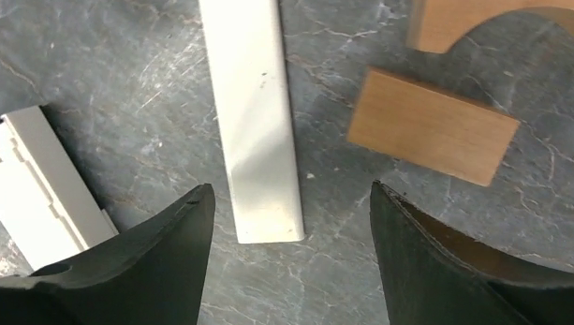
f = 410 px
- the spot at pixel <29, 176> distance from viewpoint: 6.1 inches
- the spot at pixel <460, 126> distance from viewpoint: 5.0 inches
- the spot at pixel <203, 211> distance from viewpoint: 5.2 inches
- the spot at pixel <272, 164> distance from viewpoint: 6.4 inches
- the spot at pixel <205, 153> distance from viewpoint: 6.6 inches
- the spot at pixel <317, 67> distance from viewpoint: 6.0 inches
